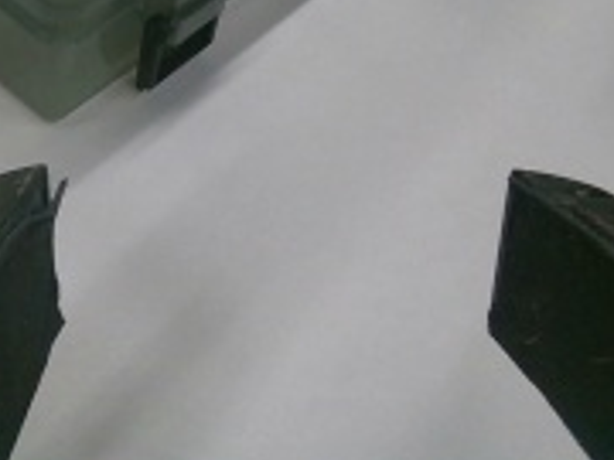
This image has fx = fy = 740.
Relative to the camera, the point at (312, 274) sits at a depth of 18.0cm.
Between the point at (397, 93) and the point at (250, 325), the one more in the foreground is the point at (250, 325).
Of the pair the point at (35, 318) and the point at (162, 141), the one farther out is the point at (162, 141).
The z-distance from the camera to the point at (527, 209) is 10.2cm.
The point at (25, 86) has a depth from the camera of 17.0cm.
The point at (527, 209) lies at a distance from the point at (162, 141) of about 10.7cm.
